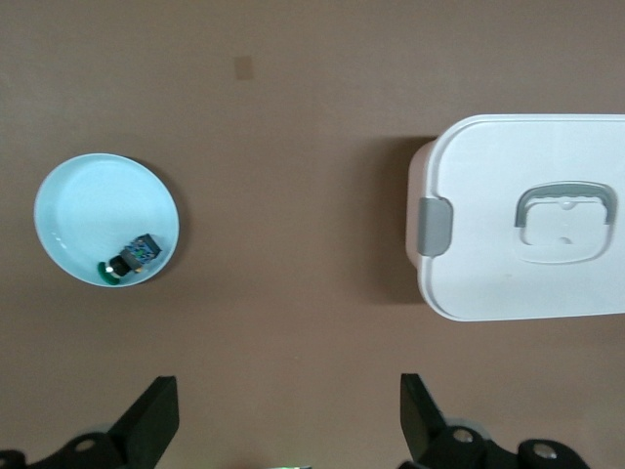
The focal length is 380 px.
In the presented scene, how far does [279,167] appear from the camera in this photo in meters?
0.536

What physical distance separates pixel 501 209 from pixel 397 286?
0.218 metres

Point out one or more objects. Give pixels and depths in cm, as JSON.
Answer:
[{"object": "light blue plate", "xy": [89, 209], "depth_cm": 52.2}]

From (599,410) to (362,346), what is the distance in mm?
470

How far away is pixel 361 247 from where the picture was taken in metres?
0.574

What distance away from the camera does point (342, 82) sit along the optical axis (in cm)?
51.8

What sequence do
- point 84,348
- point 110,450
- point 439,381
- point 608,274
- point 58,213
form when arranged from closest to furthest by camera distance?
point 110,450 < point 608,274 < point 58,213 < point 84,348 < point 439,381

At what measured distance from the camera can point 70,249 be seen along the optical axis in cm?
53.1

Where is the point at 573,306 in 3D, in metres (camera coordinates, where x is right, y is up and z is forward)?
(0.314, -0.082, 0.456)

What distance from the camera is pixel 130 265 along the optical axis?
0.516m

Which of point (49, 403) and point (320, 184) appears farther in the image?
point (49, 403)

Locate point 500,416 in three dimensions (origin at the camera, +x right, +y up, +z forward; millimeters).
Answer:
(330, -318, 669)

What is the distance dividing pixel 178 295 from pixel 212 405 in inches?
7.74

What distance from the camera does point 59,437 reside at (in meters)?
0.599

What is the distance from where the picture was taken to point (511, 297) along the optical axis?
0.446 m

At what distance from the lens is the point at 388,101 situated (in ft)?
1.737

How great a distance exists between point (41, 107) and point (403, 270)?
551 mm

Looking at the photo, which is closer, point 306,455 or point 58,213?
point 58,213
